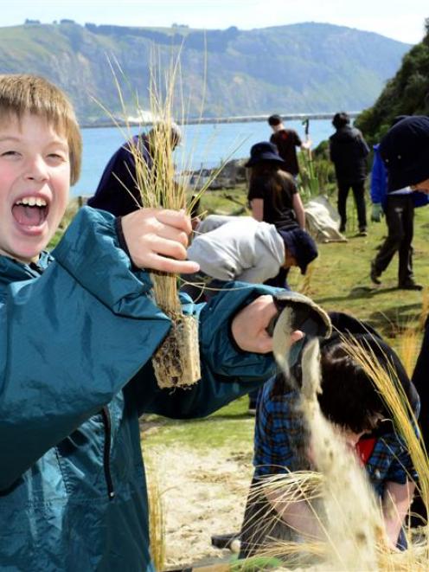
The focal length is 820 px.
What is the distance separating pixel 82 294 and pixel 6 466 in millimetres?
286

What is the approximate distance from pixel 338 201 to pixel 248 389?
1030 cm

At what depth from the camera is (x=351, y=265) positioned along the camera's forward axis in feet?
32.7

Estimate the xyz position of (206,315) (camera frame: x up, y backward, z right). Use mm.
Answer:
(-58, -1606, -16)

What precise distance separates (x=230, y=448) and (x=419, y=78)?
15904mm

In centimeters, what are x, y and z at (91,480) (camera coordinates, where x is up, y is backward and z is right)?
(-34, -145, -22)

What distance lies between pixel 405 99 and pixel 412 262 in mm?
10928

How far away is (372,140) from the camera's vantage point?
18.7 metres

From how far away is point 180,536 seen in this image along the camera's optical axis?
3.80m

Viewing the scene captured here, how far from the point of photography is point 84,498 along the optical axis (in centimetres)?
143

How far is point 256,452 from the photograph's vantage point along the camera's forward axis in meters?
2.80

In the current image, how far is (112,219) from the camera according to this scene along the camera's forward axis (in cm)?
122

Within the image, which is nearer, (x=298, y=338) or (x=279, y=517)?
(x=298, y=338)

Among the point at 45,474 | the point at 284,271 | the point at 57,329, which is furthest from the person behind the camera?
the point at 284,271

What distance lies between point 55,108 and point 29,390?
2.09 ft

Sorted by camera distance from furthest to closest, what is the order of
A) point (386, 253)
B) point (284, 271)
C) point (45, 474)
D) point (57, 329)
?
point (386, 253) → point (284, 271) → point (45, 474) → point (57, 329)

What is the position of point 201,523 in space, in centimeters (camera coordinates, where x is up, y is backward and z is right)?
(-114, -391, -6)

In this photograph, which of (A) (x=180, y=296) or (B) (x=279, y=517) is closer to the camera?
(A) (x=180, y=296)

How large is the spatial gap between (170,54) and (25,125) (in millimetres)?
294

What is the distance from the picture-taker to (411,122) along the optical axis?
10.7 feet

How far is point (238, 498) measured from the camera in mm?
4129

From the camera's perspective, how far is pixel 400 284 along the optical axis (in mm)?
8539

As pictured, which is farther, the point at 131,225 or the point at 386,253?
the point at 386,253
